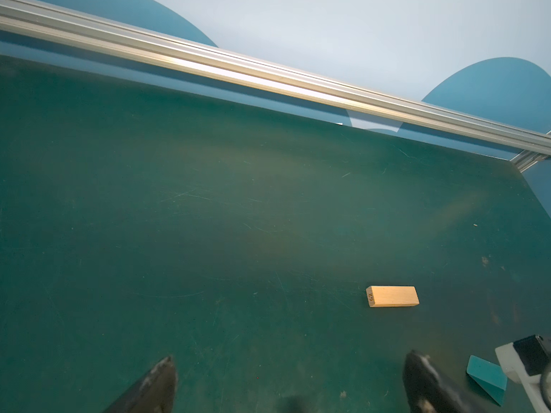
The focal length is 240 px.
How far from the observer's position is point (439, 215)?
0.454 m

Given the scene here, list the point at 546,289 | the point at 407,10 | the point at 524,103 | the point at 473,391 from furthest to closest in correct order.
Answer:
the point at 524,103 → the point at 546,289 → the point at 407,10 → the point at 473,391

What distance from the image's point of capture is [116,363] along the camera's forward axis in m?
0.231

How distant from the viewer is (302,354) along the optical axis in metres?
0.271

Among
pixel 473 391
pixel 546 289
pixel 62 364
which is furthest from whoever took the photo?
pixel 546 289

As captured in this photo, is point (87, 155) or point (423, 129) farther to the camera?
point (423, 129)

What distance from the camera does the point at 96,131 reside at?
36.3 cm

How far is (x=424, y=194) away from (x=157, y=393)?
20.93 inches

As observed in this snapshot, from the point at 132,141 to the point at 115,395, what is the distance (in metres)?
0.298

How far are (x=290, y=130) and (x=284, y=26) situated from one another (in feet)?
0.487

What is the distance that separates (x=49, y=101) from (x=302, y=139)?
384mm

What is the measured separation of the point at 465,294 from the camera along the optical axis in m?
0.373

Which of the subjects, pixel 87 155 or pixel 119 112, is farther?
pixel 119 112

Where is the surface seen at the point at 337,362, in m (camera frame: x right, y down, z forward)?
(0.077, 0.177, 0.275)

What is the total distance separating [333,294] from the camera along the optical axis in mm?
317

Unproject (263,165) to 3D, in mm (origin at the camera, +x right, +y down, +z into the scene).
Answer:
(-18, -62, 407)

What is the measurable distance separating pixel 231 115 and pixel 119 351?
364 mm

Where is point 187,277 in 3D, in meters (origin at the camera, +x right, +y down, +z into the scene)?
(-0.103, 0.080, 0.287)

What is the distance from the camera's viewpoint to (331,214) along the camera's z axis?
38.9 cm

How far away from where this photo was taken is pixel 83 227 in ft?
0.955

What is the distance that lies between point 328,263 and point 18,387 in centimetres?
33.5

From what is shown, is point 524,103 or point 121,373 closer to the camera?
point 121,373

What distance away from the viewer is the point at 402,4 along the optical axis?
374 millimetres
